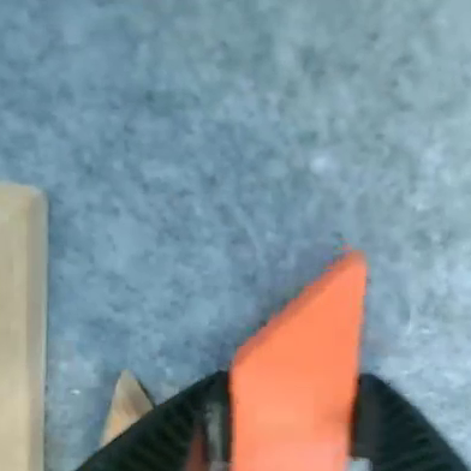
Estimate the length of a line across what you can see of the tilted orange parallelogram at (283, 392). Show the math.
True size ≈ 2.5 cm
Opposite edges: (229, 388), (353, 399)
Apparent size = √((353 − 229)² + (399 − 388)²) = 124 px
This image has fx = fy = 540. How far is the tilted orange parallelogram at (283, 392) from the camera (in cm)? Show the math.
Distance = focal length × true size ÷ apparent size = 540 × 2.5 ÷ 124 = 10.9 cm
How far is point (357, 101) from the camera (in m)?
0.094
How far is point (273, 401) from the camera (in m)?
0.107
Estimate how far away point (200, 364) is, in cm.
11.7
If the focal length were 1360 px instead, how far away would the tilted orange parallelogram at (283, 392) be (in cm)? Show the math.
Distance = focal length × true size ÷ apparent size = 1360 × 2.5 ÷ 124 = 27.4 cm
